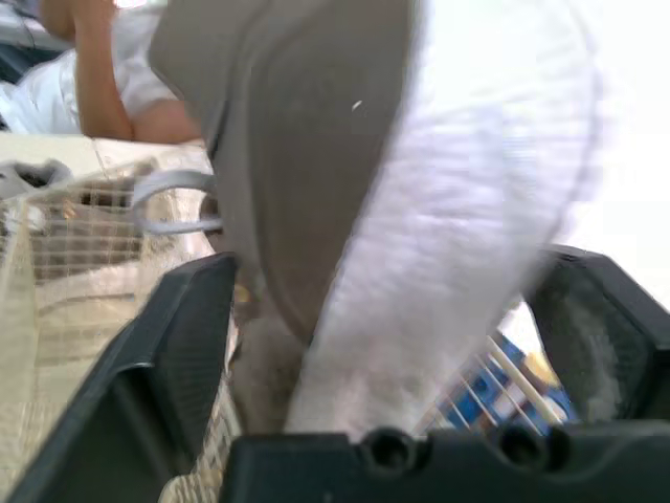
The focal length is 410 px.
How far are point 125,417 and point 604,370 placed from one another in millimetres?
80

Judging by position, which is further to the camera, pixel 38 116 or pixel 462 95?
pixel 38 116

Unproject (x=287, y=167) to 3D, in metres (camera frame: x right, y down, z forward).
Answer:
(-0.011, -0.019, 0.089)

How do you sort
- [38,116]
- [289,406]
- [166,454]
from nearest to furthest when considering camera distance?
1. [166,454]
2. [289,406]
3. [38,116]

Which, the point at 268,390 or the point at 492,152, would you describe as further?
the point at 268,390

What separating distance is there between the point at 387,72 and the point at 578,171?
40mm

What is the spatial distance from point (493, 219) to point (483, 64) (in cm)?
2.7

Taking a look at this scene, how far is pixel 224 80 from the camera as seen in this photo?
9.6cm

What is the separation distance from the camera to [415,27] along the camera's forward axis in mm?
71

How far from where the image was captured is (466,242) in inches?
2.96

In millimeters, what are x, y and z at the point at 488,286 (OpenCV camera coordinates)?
(30, 7, 80)

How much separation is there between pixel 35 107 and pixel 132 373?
1111 millimetres

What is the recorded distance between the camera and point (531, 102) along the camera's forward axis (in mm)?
70

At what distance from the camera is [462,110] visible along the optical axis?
70 mm

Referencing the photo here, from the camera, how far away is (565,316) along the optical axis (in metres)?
0.08

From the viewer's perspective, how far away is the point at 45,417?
28.5 centimetres

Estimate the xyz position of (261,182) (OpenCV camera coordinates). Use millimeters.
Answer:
(-17, -16, 92)

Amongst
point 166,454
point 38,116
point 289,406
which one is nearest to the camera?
point 166,454

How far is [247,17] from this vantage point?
0.09m

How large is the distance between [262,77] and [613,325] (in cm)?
8.5

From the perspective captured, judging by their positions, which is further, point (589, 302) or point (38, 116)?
point (38, 116)

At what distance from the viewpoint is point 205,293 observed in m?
0.08
